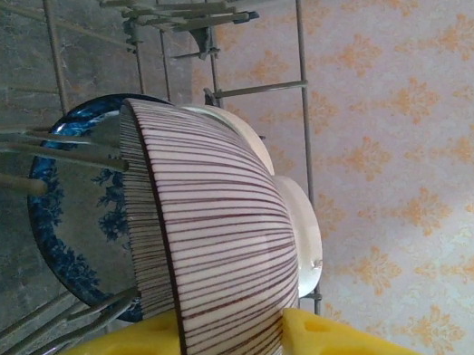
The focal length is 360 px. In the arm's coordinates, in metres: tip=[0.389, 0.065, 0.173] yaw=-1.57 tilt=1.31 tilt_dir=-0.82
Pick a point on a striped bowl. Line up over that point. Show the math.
Striped bowl: pixel (212, 234)
Spot straight below the gripper: (240, 325)
Gap right in the image ≈ -0.021 m
Gap up in the image ≈ 0.022 m
Image right, in the arm's axes = (cos(yaw), sin(yaw)) = (cos(-1.57), sin(-1.57)) = (0.001, -1.000)
Image up, in the arm's axes = (-sin(yaw), cos(yaw)) = (1.000, 0.001)
Move = gap right · image right + gap up · image up = -0.021 · (0.001, -1.000) + 0.022 · (1.000, 0.001) = (0.022, 0.021) m
Target = tip + move = (0.389, 0.065) + (0.022, 0.021) = (0.411, 0.086) m
Length of the move = √(0.022² + 0.021²) = 0.030 m
Lined up before the move (within 0.02 m)? 0.030 ≥ 0.02, so no
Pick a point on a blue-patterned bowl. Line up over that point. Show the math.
Blue-patterned bowl: pixel (77, 220)
Spot straight below the gripper: (240, 325)
Gap right in the image ≈ 0.063 m, ignoring height (the point only appears left of the landing spot because of the viewpoint)
Gap up in the image ≈ 0.048 m
Image right, in the arm's axes = (cos(yaw), sin(yaw)) = (cos(-1.57), sin(-1.57)) = (0.001, -1.000)
Image up, in the arm's axes = (-sin(yaw), cos(yaw)) = (1.000, 0.001)
Move = gap right · image right + gap up · image up = 0.063 · (0.001, -1.000) + 0.048 · (1.000, 0.001) = (0.048, -0.063) m
Target = tip + move = (0.389, 0.065) + (0.048, -0.063) = (0.437, 0.002) m
Length of the move = √(0.048² + (-0.063)²) = 0.079 m
Lined up before the move (within 0.02 m)? 0.079 ≥ 0.02, so no
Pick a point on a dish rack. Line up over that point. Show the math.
Dish rack: pixel (200, 19)
Spot straight below the gripper: (240, 325)
Gap right in the image ≈ 0.133 m, ignoring height (the point only appears left of the landing spot because of the viewpoint)
Gap up in the image ≈ 0.233 m
Image right, in the arm's axes = (cos(yaw), sin(yaw)) = (cos(-1.57), sin(-1.57)) = (0.001, -1.000)
Image up, in the arm's axes = (-sin(yaw), cos(yaw)) = (1.000, 0.001)
Move = gap right · image right + gap up · image up = 0.133 · (0.001, -1.000) + 0.233 · (1.000, 0.001) = (0.233, -0.133) m
Target = tip + move = (0.389, 0.065) + (0.233, -0.133) = (0.622, -0.068) m
Length of the move = √(0.233² + (-0.133)²) = 0.268 m
Lined up before the move (within 0.02 m)? 0.268 ≥ 0.02, so no
